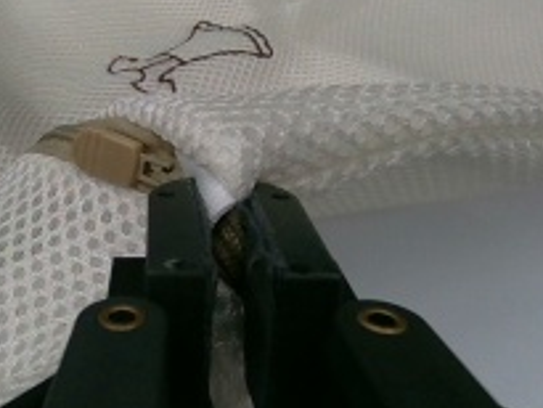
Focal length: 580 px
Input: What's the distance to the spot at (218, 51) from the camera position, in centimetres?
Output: Looks like 27.6 cm.
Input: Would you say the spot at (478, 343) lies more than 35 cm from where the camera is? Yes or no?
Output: No
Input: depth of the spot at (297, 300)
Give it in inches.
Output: Looks like 3.0 in.
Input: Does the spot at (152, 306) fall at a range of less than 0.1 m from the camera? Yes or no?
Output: Yes
